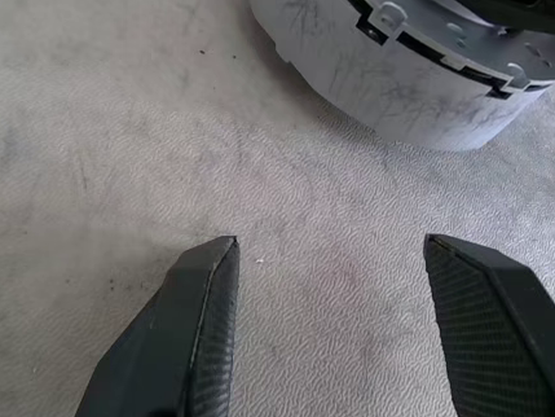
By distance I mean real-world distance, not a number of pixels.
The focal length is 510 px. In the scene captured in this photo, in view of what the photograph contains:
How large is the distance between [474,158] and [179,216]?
9.9 cm

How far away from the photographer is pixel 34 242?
92mm

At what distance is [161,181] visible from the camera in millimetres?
109

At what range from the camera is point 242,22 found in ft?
0.478

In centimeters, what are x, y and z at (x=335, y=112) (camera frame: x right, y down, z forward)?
(1.6, -2.7, 14.4)

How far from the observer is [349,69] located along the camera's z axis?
0.128 meters

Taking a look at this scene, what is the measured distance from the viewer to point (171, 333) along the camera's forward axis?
0.072m

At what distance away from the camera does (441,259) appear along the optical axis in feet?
0.351

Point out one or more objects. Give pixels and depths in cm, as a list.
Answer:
- housing (379, 62): 12.2 cm

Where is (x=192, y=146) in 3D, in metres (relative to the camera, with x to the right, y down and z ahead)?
(-0.020, -0.014, 0.117)

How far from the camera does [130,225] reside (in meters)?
0.101

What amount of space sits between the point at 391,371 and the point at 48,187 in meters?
0.080

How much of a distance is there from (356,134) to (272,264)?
51 millimetres

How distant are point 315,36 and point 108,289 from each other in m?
0.079

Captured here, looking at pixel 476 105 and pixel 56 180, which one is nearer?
pixel 56 180

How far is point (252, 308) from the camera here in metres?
0.104

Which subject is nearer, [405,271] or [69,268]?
[69,268]

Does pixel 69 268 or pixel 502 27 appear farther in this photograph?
pixel 502 27
